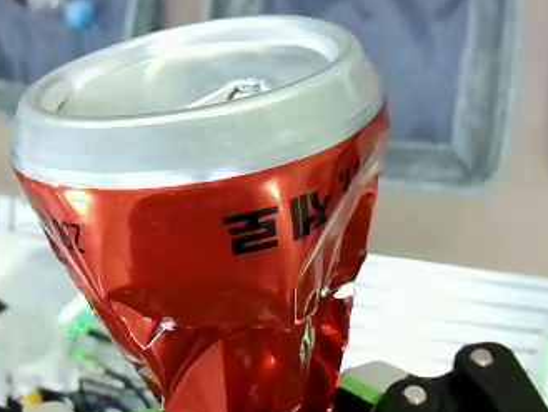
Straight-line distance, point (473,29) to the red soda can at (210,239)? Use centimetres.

55.5 cm.

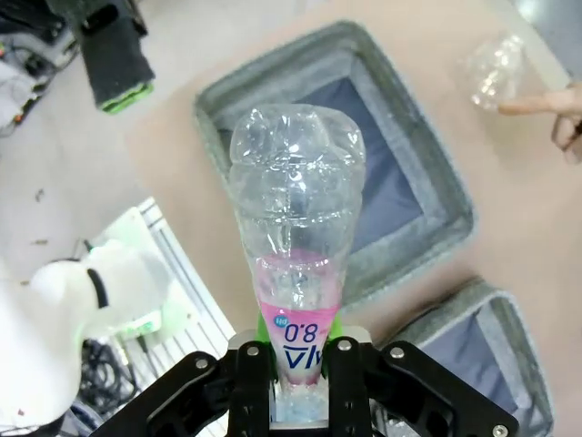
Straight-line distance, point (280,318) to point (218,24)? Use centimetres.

161.6 cm.

